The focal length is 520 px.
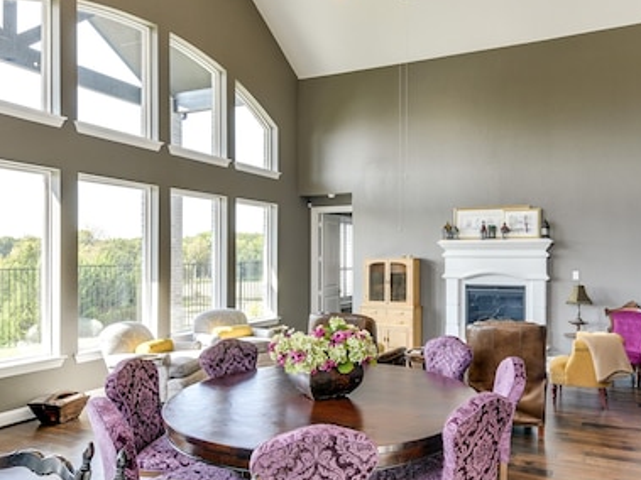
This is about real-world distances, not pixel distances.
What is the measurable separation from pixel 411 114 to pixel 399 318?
3.12 meters

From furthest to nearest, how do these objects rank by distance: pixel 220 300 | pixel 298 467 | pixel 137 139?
pixel 220 300, pixel 137 139, pixel 298 467

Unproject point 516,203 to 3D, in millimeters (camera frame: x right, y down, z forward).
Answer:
(2764, -510, 7004)

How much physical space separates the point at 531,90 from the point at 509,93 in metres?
0.30

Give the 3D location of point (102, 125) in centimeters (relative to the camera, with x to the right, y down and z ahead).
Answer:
(-226, -119, 592)

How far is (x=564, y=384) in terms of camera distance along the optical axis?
184 inches

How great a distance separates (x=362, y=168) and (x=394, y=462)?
21.9 feet

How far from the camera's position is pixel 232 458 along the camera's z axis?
2.03 m

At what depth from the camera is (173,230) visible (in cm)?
678

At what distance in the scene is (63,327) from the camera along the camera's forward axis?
547cm

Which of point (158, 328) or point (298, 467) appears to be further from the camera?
point (158, 328)

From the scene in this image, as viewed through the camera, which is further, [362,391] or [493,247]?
[493,247]

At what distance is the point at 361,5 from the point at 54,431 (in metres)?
6.23

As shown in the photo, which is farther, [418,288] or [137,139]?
[418,288]

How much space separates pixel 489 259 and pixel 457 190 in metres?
1.18

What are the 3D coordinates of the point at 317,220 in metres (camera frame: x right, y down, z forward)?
(-0.02, -0.33, 9.12)

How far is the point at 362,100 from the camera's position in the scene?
832 cm

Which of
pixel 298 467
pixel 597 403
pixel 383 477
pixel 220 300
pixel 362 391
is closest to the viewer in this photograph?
pixel 298 467

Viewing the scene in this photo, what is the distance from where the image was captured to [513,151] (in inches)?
278

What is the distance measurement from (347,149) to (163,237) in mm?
3347

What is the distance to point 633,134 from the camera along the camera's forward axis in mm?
6262

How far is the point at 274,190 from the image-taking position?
8.41 meters

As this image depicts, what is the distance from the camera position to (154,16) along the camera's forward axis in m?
6.47
